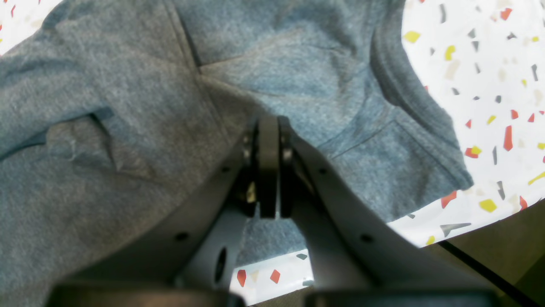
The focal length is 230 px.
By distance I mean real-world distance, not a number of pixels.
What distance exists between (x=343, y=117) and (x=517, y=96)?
146mm

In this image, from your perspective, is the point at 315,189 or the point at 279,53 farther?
the point at 279,53

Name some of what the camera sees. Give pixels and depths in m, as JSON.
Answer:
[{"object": "ribbed collar", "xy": [400, 85], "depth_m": 0.181}]

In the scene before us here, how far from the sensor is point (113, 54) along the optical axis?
0.17 meters

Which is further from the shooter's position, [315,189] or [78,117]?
[78,117]

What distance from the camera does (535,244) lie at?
2.875ft

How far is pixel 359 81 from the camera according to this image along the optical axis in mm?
185

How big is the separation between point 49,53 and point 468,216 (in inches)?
13.57

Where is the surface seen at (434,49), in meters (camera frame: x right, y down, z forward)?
(0.130, -0.084, 0.186)

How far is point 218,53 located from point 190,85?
0.03 meters

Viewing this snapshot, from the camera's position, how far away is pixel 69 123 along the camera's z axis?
0.17 metres

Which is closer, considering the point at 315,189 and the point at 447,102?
the point at 315,189

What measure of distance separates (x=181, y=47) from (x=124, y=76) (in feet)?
0.15

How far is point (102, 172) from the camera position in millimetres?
175

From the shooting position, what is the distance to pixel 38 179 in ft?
0.57

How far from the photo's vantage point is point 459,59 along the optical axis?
18.7 cm

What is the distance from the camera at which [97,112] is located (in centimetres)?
17.1

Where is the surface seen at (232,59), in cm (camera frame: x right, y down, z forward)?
(-3.1, -7.3, 18.0)
